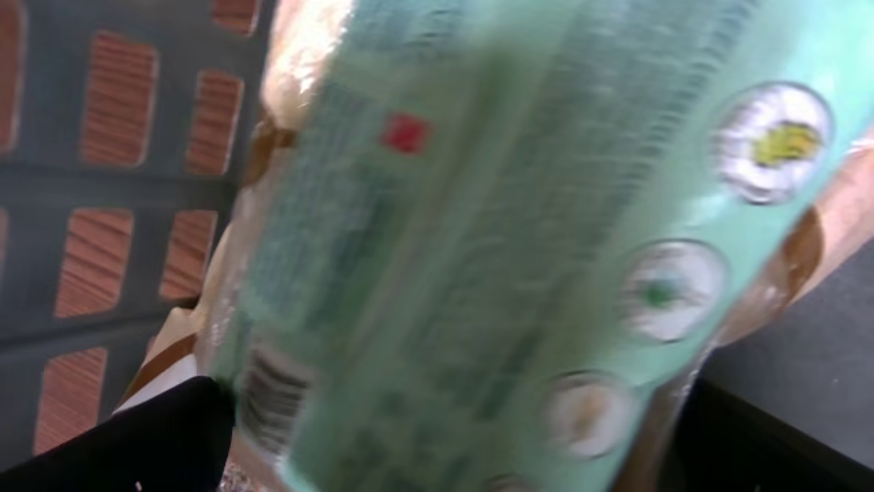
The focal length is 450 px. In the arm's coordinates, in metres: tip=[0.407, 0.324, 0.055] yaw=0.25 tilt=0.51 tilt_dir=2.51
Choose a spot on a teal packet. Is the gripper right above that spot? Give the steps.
Teal packet: at (568, 155)
Where the gripper would land: (433, 404)
Offset right in the image: about 0.028 m
Offset up in the image: about 0.050 m
Image right, in the arm's axes = (cos(yaw), sin(yaw)) = (cos(0.25), sin(0.25)) = (0.969, 0.247)
Image up, in the arm's axes = (-sin(yaw), cos(yaw)) = (-0.247, 0.969)
Move = offset right * image right + offset up * image up = 0.028 * (0.969, 0.247) + 0.050 * (-0.247, 0.969) = (0.015, 0.055) m
Target = tip + move = (0.407, 0.324) + (0.015, 0.055) = (0.422, 0.379) m
Length of the move = sqrt(0.015^2 + 0.055^2) = 0.057 m
Lined up (within 0.02 m)? 0.057 >= 0.02, so no
